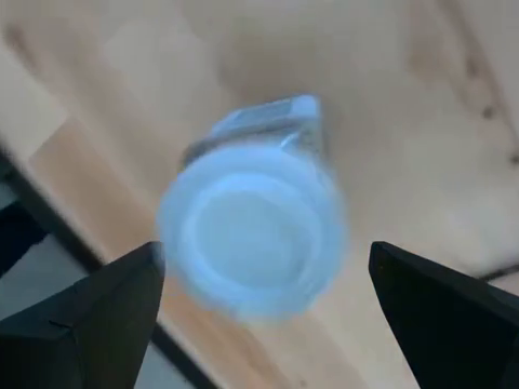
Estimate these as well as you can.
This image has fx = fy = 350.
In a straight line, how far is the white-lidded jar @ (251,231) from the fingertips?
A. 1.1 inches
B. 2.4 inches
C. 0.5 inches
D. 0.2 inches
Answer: A. 1.1 inches
